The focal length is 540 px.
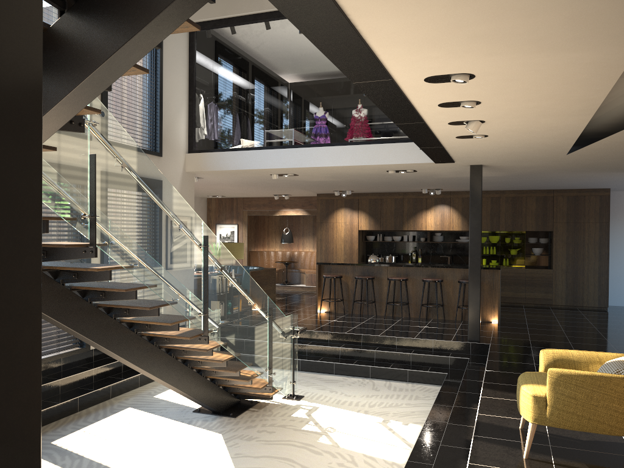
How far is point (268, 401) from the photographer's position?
22.8ft

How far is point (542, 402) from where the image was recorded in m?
3.84

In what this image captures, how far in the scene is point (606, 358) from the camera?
4.31 metres

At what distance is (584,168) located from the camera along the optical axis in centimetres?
856

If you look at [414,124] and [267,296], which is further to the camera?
[267,296]

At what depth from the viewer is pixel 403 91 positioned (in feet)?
13.4

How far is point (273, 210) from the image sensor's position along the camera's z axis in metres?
15.7

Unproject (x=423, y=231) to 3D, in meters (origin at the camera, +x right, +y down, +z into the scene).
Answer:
(2.91, -0.25, 14.15)

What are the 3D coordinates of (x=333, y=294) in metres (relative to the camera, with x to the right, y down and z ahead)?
(0.45, 1.10, 11.15)

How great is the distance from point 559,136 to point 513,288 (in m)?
7.46

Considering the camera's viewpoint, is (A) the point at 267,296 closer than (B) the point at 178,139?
Yes

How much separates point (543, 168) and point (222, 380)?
19.5 feet

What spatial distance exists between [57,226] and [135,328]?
3.73 feet

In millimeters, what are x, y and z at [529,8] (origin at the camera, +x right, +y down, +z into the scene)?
(1043, -1114, 2588)

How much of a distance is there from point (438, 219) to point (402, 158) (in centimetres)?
537

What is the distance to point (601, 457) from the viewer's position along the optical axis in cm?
394

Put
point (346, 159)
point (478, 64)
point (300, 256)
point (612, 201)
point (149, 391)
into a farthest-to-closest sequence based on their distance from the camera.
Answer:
point (300, 256) → point (612, 201) → point (346, 159) → point (149, 391) → point (478, 64)

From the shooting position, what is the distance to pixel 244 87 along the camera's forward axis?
33451mm

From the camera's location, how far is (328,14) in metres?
2.64

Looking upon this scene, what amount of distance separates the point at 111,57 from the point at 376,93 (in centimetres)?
255

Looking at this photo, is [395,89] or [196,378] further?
[196,378]

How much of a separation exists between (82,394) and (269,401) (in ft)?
7.48

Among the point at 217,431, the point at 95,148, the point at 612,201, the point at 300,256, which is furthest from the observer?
the point at 300,256
